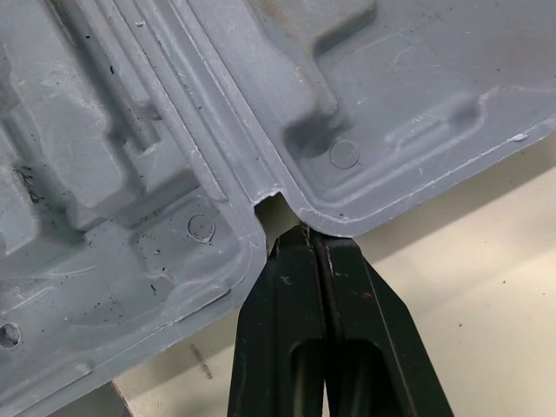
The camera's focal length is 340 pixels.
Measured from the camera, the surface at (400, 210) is 8.2 centimeters away.
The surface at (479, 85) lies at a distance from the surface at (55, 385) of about 13.9 centimeters.
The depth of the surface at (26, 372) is 9.4 centimeters.
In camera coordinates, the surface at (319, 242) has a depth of 8.3 centimeters.
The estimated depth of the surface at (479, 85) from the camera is 9.0 centimeters.
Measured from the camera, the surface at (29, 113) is 9.3 centimeters away.
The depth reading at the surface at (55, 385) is 8.9 centimeters.
